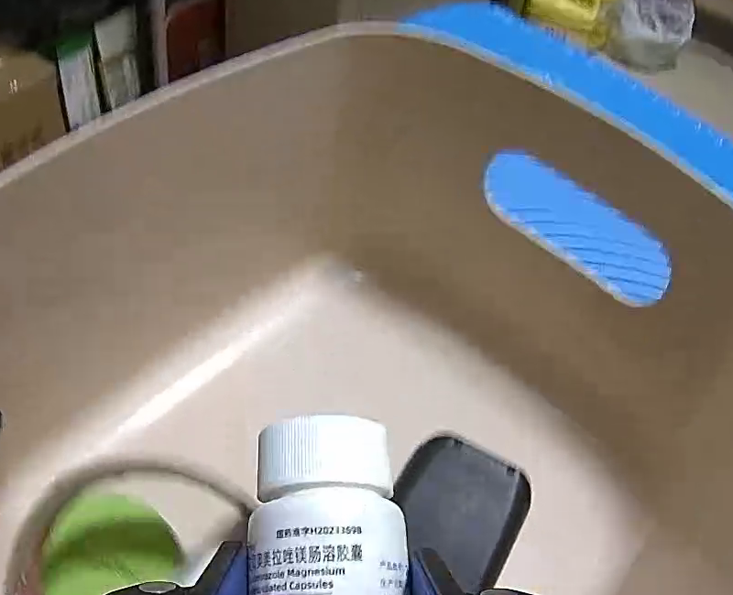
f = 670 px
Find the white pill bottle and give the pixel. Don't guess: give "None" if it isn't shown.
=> (326,553)
